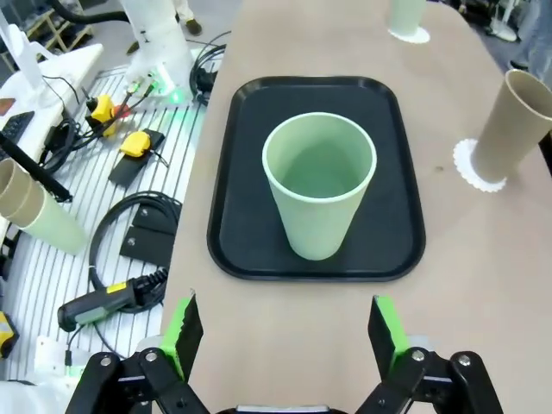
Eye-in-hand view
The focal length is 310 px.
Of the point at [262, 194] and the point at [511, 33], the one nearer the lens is the point at [262, 194].
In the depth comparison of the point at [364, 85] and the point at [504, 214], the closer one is the point at [504, 214].
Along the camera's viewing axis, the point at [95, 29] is 2.58 meters out.
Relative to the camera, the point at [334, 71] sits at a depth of 0.51 meters.
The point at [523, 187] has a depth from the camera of 0.38 meters.
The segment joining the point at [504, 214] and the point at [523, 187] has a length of 0.07 meters.
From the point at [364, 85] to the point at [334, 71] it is 0.07 meters.
